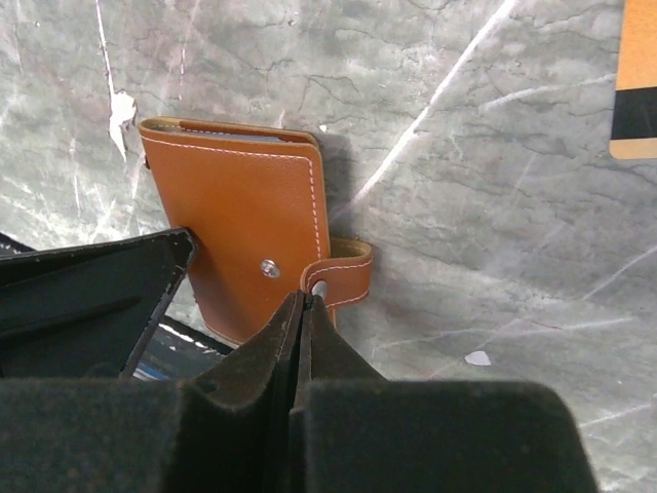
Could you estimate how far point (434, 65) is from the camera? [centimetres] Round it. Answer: about 12 centimetres
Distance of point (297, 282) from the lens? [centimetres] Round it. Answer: about 17 centimetres
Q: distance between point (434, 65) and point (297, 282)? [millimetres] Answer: about 92 millimetres
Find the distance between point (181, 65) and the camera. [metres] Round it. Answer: about 0.16 metres
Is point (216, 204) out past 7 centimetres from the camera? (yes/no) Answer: yes
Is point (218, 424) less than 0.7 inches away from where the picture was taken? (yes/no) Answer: no
